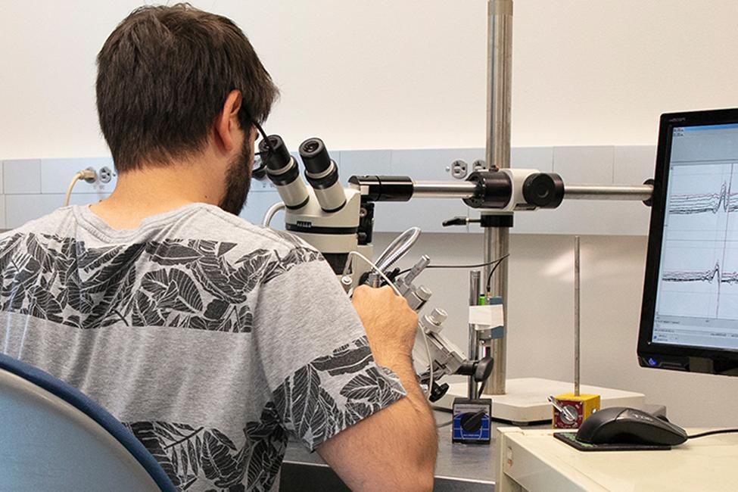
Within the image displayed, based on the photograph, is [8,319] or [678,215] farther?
[678,215]

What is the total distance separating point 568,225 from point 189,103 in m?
1.11

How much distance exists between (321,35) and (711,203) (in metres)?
1.34

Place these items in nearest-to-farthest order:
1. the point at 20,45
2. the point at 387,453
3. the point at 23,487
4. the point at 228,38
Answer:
the point at 23,487 → the point at 387,453 → the point at 228,38 → the point at 20,45

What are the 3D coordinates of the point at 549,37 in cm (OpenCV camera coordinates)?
(42, -48, 202)

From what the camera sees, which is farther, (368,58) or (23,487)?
(368,58)

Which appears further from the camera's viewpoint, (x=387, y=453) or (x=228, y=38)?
(x=228, y=38)

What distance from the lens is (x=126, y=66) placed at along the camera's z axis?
113 centimetres

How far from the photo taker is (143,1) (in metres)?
2.52

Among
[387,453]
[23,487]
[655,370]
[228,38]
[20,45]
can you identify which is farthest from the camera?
[20,45]

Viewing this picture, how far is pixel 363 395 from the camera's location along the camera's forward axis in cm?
94

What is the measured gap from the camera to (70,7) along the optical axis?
260 centimetres

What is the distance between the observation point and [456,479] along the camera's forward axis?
119 centimetres

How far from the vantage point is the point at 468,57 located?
2117 millimetres

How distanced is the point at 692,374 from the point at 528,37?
0.85m

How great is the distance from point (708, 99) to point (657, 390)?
2.12ft

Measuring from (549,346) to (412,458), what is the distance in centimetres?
117

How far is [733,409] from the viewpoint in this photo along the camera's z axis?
6.21 feet

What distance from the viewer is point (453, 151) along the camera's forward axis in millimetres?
2100

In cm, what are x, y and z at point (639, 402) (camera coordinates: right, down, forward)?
(51, 29, 164)

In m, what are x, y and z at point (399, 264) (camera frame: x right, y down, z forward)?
(0.08, 0.05, 2.24)

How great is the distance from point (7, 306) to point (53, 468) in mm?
498

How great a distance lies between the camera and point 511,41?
1.71 m
